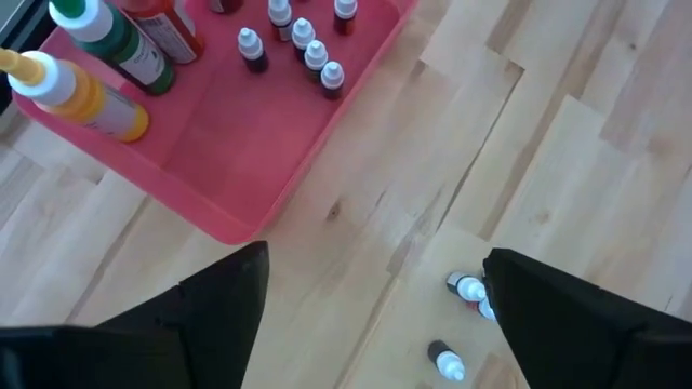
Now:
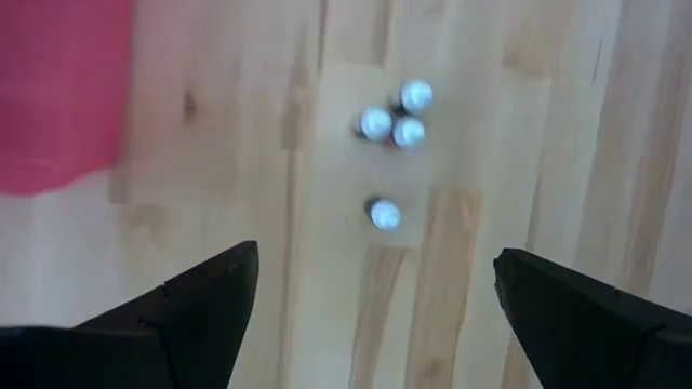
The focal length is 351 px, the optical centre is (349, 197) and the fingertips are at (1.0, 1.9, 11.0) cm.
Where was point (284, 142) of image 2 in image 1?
[390, 266]
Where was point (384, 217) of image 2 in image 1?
[450, 368]
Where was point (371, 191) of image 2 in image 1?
[438, 337]
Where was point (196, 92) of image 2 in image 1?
[344, 203]
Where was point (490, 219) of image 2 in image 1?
out of view
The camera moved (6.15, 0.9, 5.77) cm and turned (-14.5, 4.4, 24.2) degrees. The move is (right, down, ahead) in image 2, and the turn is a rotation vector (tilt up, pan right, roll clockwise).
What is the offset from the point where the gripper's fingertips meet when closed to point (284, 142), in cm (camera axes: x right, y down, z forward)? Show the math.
In image 1: (390, 266)
Lens distortion: small
Corrected for the turn = (390, 266) rotated by (14.5, -4.4, -24.2) degrees = (369, 162)
Shift in x = 369 - 284 = 85 px
Pixels from centre = 369 - 349 = 20 px
Depth = (focal length * move right - pixels from centre * move ahead) / shift = (351 * 6.15 - 20 * 5.77) / 85 = (2158.65 - 115.4) / 85 = 2043.25 / 85 = 24.0 cm
Right of the camera = (x - centre x) * depth / focal length = (284 - 349) * 24.0 / 351 = -4.4 cm
Down from the camera = (y - centre y) * depth / focal length = (142 - 197) * 24.0 / 351 = -3.8 cm
Offset = (right, down, depth) - fingertips = (-4.4, -3.8, 24.0) - (1.0, 1.9, 11.0) = (-5.4, -5.7, 13.0) cm
Between the fingers? no
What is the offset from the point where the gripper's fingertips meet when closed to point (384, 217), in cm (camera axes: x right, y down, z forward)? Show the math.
In image 1: (450, 368)
Lens distortion: small
Corrected for the turn = (450, 368) rotated by (14.5, -4.4, -24.2) degrees = (454, 224)
Shift in x = 454 - 384 = 70 px
Pixels from centre = 454 - 349 = 105 px
Depth = (focal length * move right - pixels from centre * move ahead) / shift = (351 * 6.15 - 105 * 5.77) / 70 = (2158.65 - 605.85) / 70 = 1552.8 / 70 = 22.2 cm
Right of the camera = (x - centre x) * depth / focal length = (384 - 349) * 22.2 / 351 = 2.2 cm
Down from the camera = (y - centre y) * depth / focal length = (217 - 197) * 22.2 / 351 = 1.3 cm
Offset = (right, down, depth) - fingertips = (2.2, 1.3, 22.2) - (1.0, 1.9, 11.0) = (1.2, -0.6, 11.2) cm
Between the fingers? no
